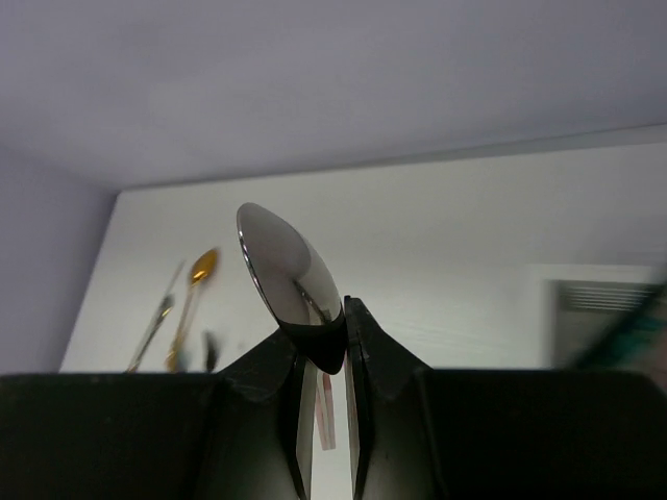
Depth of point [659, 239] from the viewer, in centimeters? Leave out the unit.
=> 34.7
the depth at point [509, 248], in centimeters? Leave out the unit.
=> 41.2
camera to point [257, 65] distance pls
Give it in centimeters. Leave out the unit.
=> 39.9
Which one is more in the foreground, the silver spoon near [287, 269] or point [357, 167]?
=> silver spoon near [287, 269]
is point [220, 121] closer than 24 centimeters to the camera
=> No
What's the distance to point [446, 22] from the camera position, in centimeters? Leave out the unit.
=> 32.0
